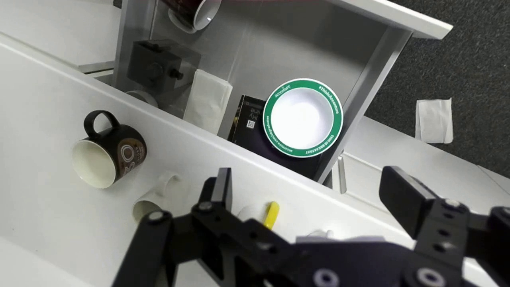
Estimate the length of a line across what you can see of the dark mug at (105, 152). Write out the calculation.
Real size ~ 11.7 cm
Edge pixels: (86, 181), (124, 124)
Size in the image = sqrt((124 - 86)**2 + (181 - 124)**2) = 69 px
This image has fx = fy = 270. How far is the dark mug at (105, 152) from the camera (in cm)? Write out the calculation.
Distance = focal length * real size / size in the image = 270 * 11.7 / 69 = 45.8 cm
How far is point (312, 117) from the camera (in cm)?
61.0
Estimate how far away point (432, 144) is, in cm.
124.6
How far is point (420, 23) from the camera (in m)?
0.398
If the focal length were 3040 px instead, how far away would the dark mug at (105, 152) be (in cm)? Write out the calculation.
Distance = focal length * real size / size in the image = 3040 * 11.7 / 69 = 515.5 cm
